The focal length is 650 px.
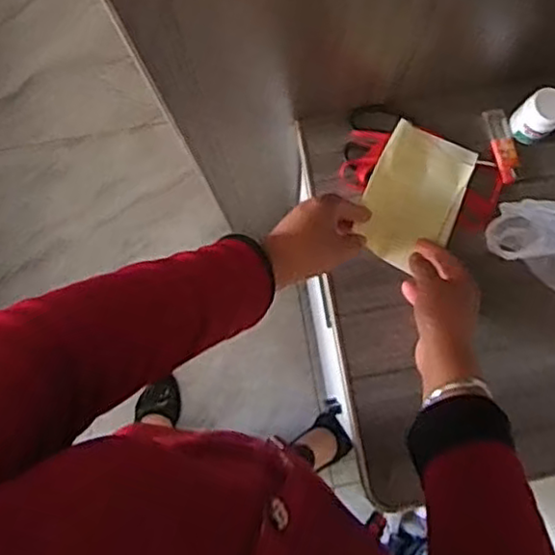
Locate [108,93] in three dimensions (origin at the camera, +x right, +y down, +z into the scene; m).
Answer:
(-0.374, -0.413, 1.394)

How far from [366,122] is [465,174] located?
0.113 m

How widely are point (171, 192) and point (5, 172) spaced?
1.204 ft

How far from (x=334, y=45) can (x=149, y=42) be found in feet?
0.498

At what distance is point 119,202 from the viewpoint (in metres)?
1.400

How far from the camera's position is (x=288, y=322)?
1.373 meters

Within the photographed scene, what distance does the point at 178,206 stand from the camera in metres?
1.400

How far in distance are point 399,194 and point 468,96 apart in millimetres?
133

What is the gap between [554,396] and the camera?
0.640 metres

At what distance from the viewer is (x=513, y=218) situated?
2.037 ft

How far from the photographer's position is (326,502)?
379 mm

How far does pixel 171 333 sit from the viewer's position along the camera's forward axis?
43.7 centimetres

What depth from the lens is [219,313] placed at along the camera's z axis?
46.2 centimetres

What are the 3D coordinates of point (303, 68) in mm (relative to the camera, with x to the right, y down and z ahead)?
(24, -187, 548)

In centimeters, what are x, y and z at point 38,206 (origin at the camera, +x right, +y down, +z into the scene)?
(-50.8, -16.3, 139.9)

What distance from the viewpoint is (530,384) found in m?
0.641
